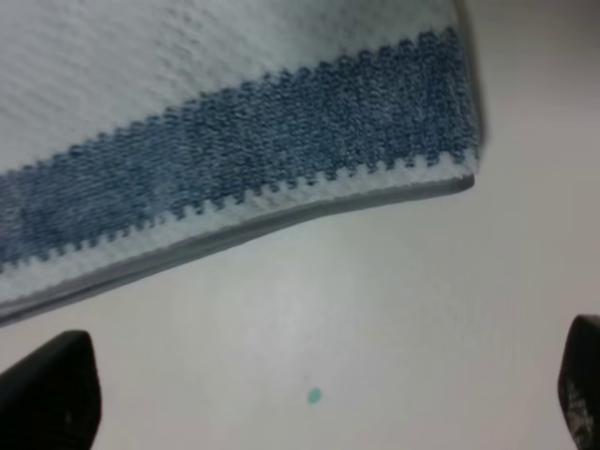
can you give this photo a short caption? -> striped cloth on a pale surface
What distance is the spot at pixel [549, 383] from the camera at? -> 25.8 cm.
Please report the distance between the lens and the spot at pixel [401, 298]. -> 25.3 cm.
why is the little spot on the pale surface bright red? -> it's not red, it's green
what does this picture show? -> a white cloth with a blue band along its edge lies on a pale surface, with a small green spot nearby and dark gripper tips at the bottom corners.
